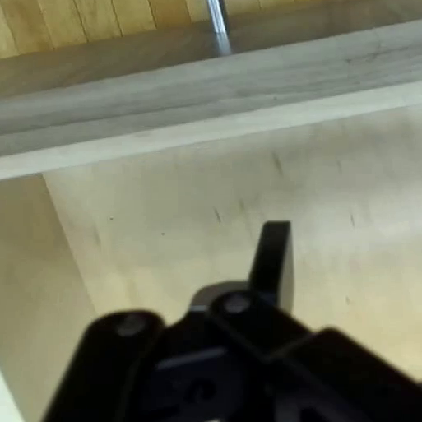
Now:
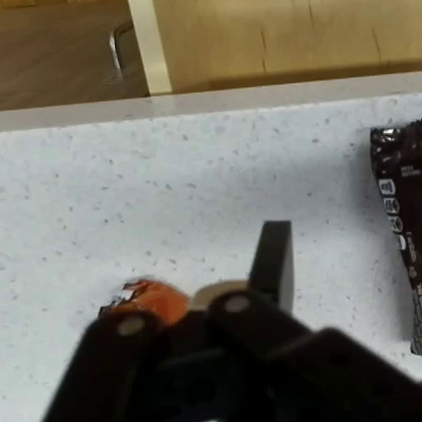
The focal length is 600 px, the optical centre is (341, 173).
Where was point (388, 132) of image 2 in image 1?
out of view
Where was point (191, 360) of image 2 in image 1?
on the gripper
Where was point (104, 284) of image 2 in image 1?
out of view
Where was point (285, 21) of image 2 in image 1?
hidden
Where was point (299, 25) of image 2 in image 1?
hidden
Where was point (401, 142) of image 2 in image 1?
out of view
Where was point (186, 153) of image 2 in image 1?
out of view
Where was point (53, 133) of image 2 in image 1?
out of view
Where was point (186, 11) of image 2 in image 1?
out of view
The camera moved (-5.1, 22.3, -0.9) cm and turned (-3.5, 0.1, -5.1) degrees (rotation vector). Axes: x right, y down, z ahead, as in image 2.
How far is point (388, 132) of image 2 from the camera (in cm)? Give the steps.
Same point in image 1: out of view, so can't triangulate
Estimated depth: about 25.8 cm
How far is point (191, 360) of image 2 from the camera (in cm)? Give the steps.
Same point in image 1: it moves with the camera, so can't triangulate
Estimated depth: about 10.4 cm
